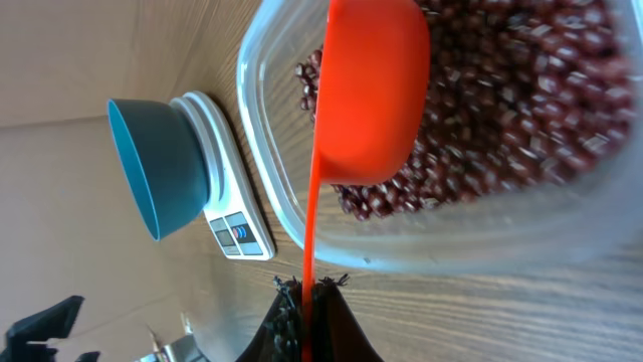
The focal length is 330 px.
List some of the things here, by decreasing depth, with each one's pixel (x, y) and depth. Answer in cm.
white kitchen scale: [235, 220]; 38.7 cm
teal bowl: [161, 156]; 31.5 cm
dark red bean: [315, 57]; 15.8 cm
dark red bean: [377, 200]; 15.5 cm
dark red bean: [517, 138]; 11.2 cm
dark red bean: [522, 166]; 11.0 cm
dark red bean: [528, 125]; 10.9 cm
dark red bean: [542, 146]; 10.5 cm
dark red bean: [550, 83]; 10.4 cm
dark red bean: [554, 171]; 10.3 cm
dark red bean: [568, 52]; 9.9 cm
dark red bean: [577, 158]; 9.8 cm
dark red bean: [594, 42]; 9.2 cm
dark red bean: [617, 96]; 8.9 cm

